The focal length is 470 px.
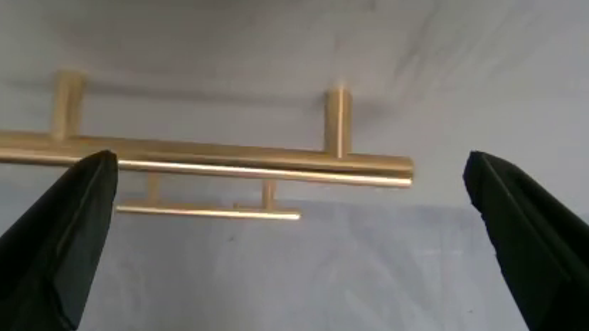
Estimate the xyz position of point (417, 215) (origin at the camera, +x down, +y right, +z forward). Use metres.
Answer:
(0.063, 0.155, 0.603)

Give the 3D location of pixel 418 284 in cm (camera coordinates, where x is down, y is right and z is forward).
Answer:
(14.8, 15.2, 58.3)

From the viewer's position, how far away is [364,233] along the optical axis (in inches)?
23.08

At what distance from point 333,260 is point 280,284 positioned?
0.07 m

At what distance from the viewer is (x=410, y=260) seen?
0.59 metres

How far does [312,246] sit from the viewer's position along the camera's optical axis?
0.57 metres

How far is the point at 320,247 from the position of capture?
573 millimetres

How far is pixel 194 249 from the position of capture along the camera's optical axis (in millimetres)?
549

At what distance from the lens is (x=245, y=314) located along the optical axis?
1.775 ft

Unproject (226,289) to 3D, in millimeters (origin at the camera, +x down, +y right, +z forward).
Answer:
(147, -81, 545)

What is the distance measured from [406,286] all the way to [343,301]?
81 mm

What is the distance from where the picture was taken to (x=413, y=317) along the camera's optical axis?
572 millimetres

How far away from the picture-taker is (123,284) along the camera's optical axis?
1.732 feet

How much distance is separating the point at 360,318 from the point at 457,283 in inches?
5.21

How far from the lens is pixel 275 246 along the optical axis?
1.852 feet

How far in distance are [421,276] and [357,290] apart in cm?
8.4
